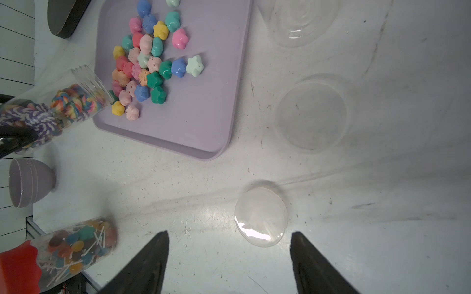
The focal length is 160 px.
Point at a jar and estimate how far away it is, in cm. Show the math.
Location: (49, 258)
Edges: (48, 234), (65, 280)
Size in pixels = sqrt((65 - 48)**2 + (280 - 234)**2) = 49 px
Real size ~ 7.1 cm
Depth = focal length * real size / size in pixels = 160 * 7.1 / 49 = 23.2 cm
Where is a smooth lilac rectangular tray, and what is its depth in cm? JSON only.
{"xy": [187, 126], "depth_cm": 22.9}
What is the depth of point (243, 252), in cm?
19.6
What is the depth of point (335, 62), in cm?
15.1
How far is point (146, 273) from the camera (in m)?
0.07
